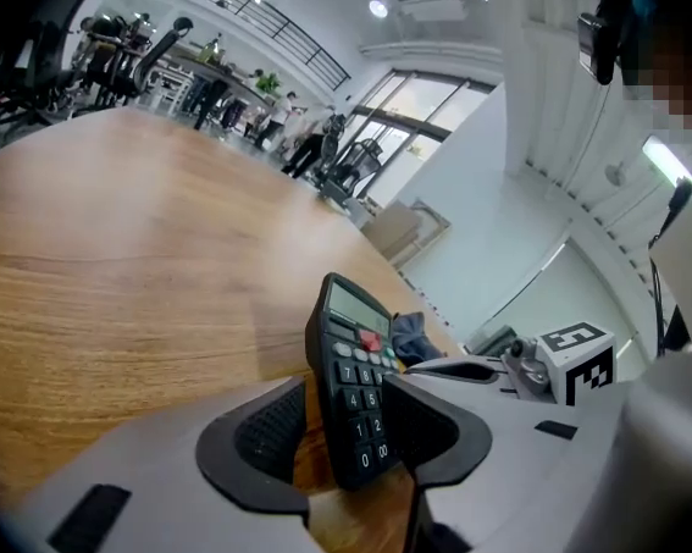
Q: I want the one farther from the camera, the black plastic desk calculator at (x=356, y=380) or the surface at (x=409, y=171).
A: The surface at (x=409, y=171)
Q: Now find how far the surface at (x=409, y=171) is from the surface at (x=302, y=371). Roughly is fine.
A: Approx. 4.0 metres
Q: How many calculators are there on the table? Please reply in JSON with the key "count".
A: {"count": 1}
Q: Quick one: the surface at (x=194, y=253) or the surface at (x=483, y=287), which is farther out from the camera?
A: The surface at (x=483, y=287)
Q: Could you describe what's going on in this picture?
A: A gripper with dark-padded jaws is positioned around a black calculator on a wood-grain tabletop, with a crumpled dark cloth just behind it. The background is a bright, high-ceilinged workspace with large windows, office chairs, desks and a few people. A white block with a black square pattern is visible on the right.
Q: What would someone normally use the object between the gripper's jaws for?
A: Doing arithmetic
